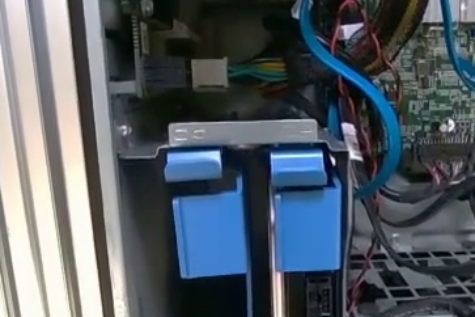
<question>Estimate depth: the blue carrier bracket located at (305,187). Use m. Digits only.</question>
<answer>0.159</answer>
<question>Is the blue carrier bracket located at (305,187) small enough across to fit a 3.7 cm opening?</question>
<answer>yes</answer>
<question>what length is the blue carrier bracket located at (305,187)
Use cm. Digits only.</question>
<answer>3.9</answer>
